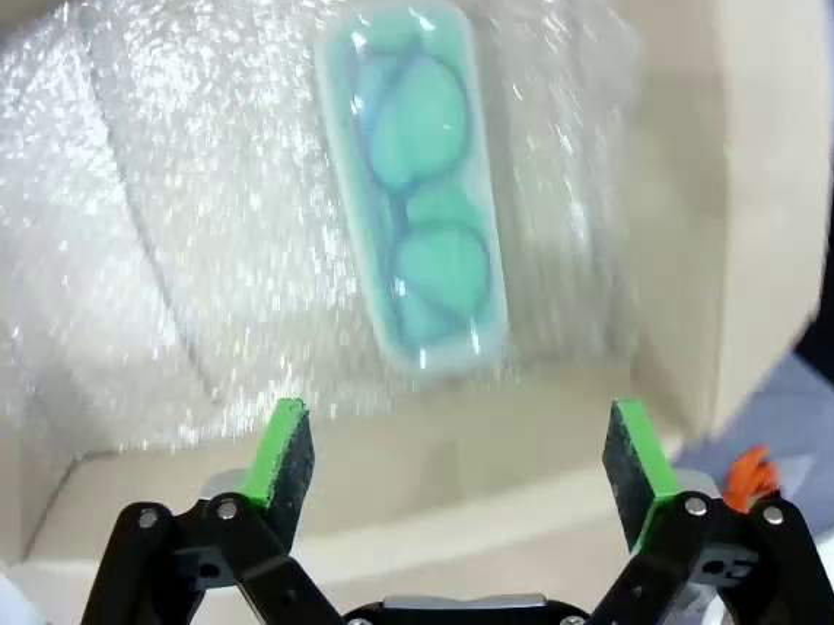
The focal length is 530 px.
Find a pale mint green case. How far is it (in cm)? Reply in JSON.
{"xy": [397, 63], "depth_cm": 21.8}
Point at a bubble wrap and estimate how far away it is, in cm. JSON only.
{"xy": [190, 296], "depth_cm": 25.0}
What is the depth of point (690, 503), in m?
0.099
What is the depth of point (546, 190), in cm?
24.2
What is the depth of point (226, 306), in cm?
25.3
